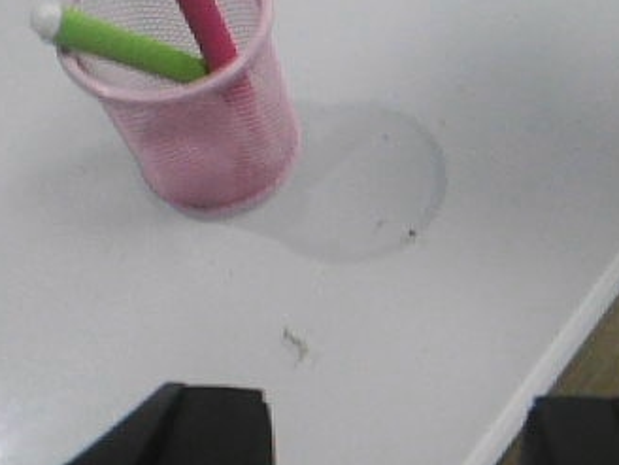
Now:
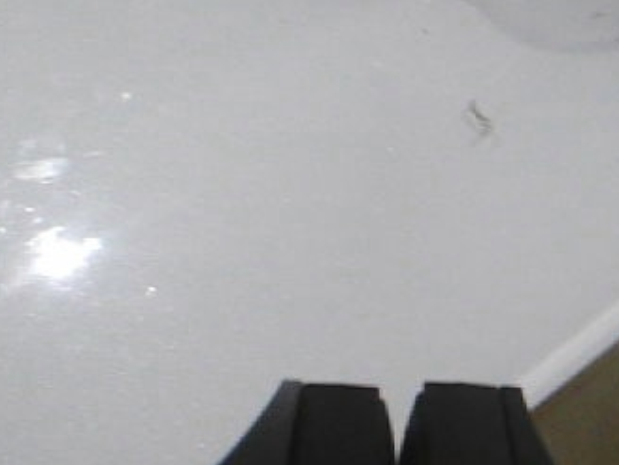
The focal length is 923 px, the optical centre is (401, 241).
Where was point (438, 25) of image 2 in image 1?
[244, 264]
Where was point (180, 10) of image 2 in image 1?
[2, 305]
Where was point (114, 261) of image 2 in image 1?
out of view
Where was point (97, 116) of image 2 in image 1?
out of view
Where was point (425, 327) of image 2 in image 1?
out of view
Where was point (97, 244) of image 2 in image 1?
out of view
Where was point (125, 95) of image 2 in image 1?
out of view
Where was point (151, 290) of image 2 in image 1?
out of view
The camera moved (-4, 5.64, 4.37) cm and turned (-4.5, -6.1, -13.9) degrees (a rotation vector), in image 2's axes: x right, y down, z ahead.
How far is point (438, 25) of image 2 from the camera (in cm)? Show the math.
Match in image 1: (244, 264)
Lens distortion: small
Corrected for the turn = (244, 264) rotated by (4.5, 6.1, 13.9) degrees = (350, 166)
Parallax in y = 166 - 25 = 141 px
Pixels from centre = 166 - 241 = -75 px
Depth = (focal length × move down - pixels from centre × move ahead) / parallax = (923 × 5.64 - (-75) × 4.37) / 141 = (5205.72 - (-327.75)) / 141 = 5533.47 / 141 = 39.2 cm
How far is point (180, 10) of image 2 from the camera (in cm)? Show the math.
Match in image 1: (2, 305)
Lens distortion: small
Corrected for the turn = (2, 305) rotated by (4.5, 6.1, 13.9) degrees = (118, 150)
Parallax in y = 150 - 10 = 140 px
Pixels from centre = 150 - 241 = -91 px
Depth = (focal length × move down - pixels from centre × move ahead) / parallax = (923 × 5.64 - (-91) × 4.37) / 140 = (5205.72 - (-397.67)) / 140 = 5603.39 / 140 = 40.0 cm
